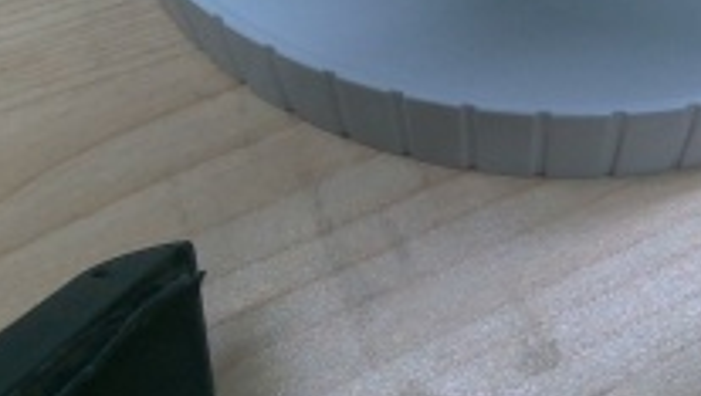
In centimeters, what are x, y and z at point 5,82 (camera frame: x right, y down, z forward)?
(-5.9, -2.0, 14.3)

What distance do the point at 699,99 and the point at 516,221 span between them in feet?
0.11

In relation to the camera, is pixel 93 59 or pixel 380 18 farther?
pixel 93 59

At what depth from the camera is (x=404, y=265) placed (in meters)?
0.11

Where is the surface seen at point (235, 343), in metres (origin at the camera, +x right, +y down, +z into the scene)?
(-0.016, 0.022, 0.113)

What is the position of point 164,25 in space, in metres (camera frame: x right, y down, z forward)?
(-0.033, -0.031, 0.143)

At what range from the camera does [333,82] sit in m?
0.11

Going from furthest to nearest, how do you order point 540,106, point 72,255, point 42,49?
point 42,49
point 72,255
point 540,106

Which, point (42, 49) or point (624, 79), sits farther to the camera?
point (42, 49)

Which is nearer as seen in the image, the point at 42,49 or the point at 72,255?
the point at 72,255

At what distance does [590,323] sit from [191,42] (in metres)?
0.09

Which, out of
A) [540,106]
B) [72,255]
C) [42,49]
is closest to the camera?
[540,106]

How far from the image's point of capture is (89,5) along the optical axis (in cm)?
14.8

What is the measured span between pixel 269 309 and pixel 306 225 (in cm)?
1.5

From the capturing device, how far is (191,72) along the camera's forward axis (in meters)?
0.14

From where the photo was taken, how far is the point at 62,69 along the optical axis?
14.2 cm

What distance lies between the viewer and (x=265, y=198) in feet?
0.41

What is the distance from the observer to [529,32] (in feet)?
0.36

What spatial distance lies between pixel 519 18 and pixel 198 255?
62 mm

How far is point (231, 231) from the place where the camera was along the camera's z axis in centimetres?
12.2

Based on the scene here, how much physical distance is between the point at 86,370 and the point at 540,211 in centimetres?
7.0

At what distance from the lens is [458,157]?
11.6 centimetres

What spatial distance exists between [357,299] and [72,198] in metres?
0.05
